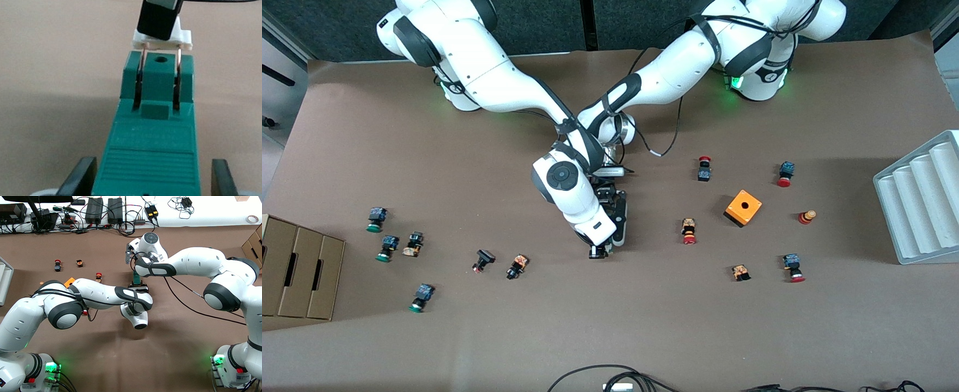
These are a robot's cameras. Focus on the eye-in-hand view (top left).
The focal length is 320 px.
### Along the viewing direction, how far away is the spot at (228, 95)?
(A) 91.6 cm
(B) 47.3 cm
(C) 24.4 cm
(C) 24.4 cm

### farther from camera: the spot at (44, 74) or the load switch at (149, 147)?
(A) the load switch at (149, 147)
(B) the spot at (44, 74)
(B) the spot at (44, 74)

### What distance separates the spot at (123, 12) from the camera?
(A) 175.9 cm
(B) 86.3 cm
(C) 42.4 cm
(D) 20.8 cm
(C) 42.4 cm

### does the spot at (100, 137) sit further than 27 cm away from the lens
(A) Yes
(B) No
(B) No

